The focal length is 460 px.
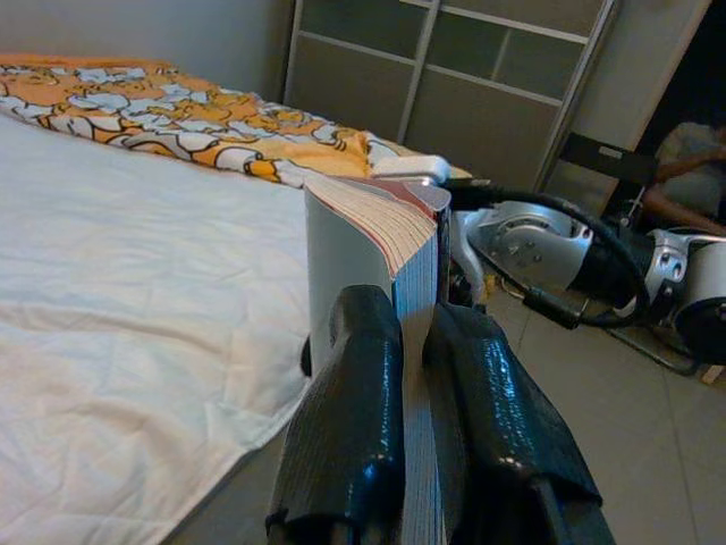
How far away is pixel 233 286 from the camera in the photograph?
625mm

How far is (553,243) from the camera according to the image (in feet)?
0.994

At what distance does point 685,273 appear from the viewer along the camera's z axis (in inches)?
11.87

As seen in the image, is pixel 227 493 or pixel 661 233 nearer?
pixel 661 233

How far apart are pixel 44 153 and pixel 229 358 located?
2.083ft

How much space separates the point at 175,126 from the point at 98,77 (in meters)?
0.404

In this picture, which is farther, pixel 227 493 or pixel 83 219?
pixel 83 219

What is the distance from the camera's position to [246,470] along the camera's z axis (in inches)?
17.02

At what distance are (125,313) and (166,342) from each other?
6.8 cm

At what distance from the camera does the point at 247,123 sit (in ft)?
4.092

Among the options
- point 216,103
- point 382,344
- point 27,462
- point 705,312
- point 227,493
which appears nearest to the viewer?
point 382,344

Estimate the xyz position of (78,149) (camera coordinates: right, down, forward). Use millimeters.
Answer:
(-556, -237, 887)

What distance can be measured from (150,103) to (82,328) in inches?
35.54

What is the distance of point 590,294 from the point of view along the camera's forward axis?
12.55 inches

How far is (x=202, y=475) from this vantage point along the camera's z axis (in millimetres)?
402

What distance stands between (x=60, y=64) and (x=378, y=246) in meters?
1.583

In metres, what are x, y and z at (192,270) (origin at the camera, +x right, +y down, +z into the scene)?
(-0.238, -0.001, 0.633)

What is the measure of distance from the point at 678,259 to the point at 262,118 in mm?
1214

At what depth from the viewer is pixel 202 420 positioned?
17.24 inches

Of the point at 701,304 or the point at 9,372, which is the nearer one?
the point at 701,304

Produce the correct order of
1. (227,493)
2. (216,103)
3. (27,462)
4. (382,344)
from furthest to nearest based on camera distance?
1. (216,103)
2. (227,493)
3. (27,462)
4. (382,344)

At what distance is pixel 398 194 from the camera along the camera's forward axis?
0.149 metres

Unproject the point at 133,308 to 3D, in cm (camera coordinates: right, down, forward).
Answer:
(-27.1, 4.3, 53.6)
